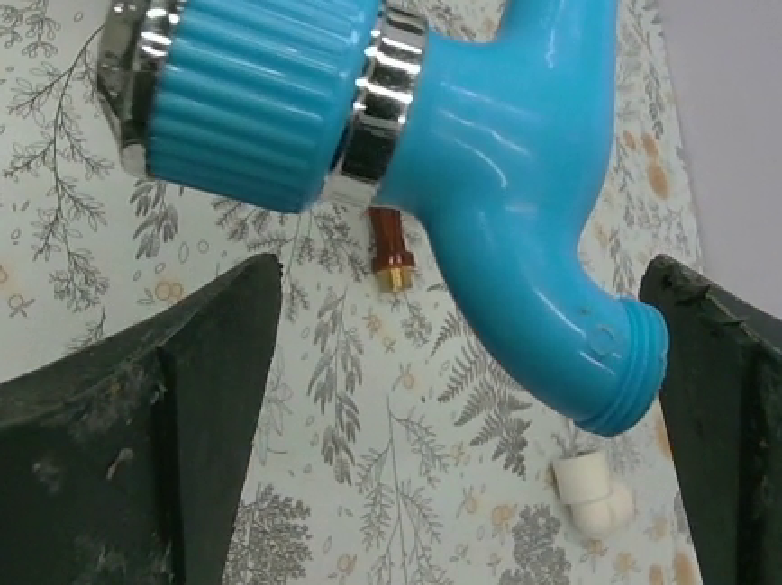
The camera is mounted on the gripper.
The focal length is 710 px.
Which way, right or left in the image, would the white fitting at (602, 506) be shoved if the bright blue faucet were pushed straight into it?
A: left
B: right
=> B
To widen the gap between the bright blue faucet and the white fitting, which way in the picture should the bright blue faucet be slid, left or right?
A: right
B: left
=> B
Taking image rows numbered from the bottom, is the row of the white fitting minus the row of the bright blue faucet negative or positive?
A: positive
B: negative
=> B
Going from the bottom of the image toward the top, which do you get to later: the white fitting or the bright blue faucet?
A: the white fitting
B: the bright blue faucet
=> B
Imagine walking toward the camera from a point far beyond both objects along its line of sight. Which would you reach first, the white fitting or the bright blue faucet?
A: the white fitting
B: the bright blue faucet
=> A
